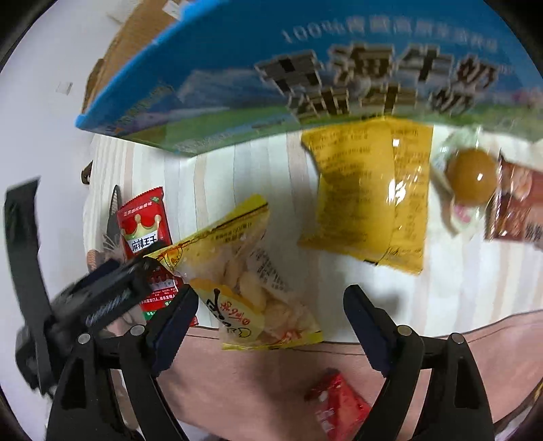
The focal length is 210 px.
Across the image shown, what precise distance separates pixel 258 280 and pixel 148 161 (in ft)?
0.572

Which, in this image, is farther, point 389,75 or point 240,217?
point 240,217

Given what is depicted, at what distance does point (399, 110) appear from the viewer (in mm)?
105

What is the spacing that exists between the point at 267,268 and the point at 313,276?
0.033 metres

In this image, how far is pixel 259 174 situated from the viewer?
151 millimetres

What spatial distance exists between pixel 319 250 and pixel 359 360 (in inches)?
3.76

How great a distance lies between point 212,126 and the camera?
13.8cm

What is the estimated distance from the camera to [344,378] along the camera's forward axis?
134mm

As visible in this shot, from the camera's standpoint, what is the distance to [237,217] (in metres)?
0.150

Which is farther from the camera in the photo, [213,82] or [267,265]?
[267,265]

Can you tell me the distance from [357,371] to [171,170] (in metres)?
0.248

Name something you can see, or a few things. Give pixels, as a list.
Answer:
- plain yellow pouch (366, 196)
- brown packet (516, 207)
- small red wrapper (336, 404)
- yellow see-through snack bag (251, 277)

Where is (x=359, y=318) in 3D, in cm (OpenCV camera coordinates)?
(4.2, 4.0, 8.5)

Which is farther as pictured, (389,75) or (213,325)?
(213,325)

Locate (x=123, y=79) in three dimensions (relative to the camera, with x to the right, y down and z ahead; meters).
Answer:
(-0.073, -0.076, 0.064)

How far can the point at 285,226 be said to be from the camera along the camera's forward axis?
14.6 cm

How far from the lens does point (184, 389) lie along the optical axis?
0.676 feet

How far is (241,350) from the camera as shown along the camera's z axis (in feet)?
0.557
